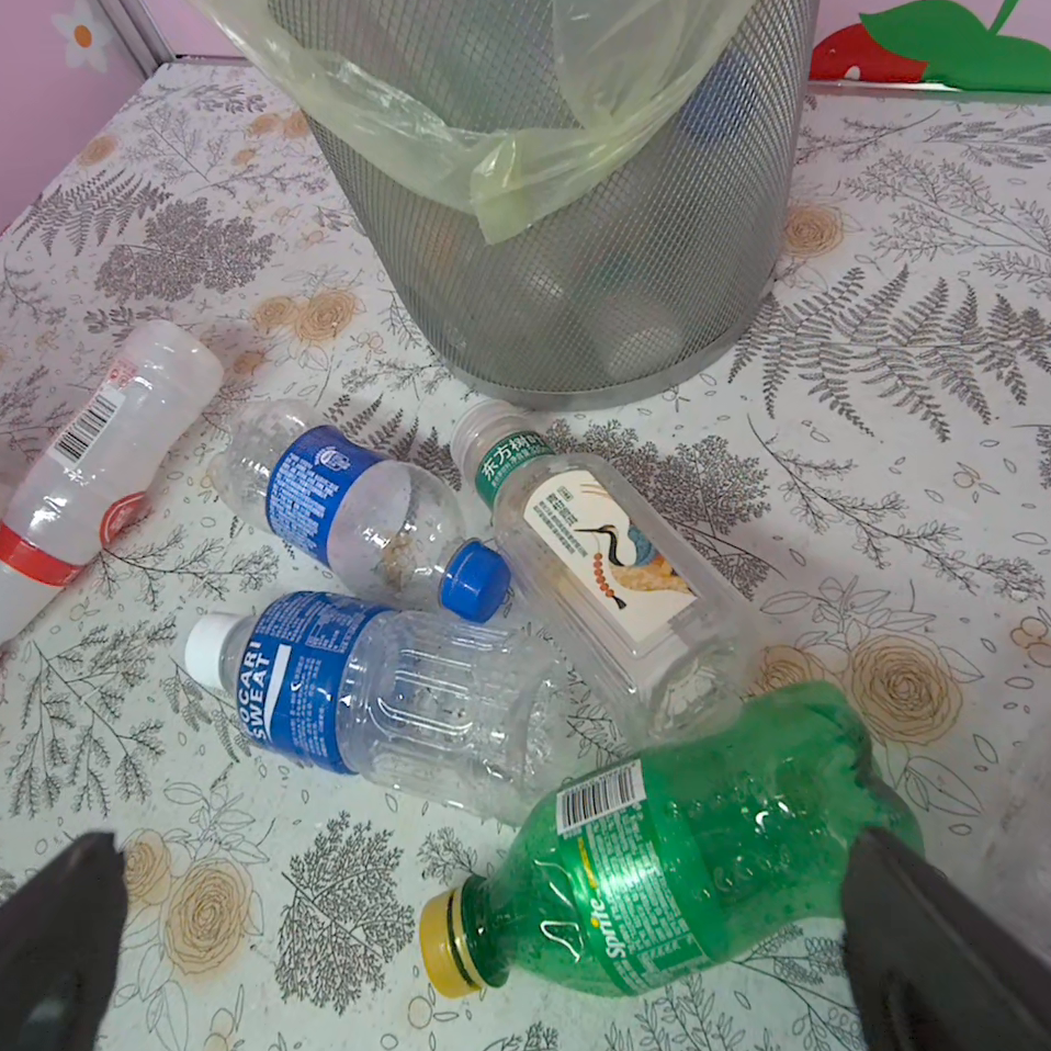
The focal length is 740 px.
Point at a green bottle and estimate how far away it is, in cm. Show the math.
Position in the image: (675, 874)
Edge pixels: (430, 966), (880, 772)
Apparent size = √((880 − 430)² + (966 − 772)²) = 490 px
Physical size ≈ 15.5 cm
Depth = focal length × physical size ÷ apparent size = 740 × 15.5 ÷ 490 = 23.4 cm
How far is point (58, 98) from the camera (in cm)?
71.8
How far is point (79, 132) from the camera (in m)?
0.743
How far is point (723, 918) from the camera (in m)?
0.212
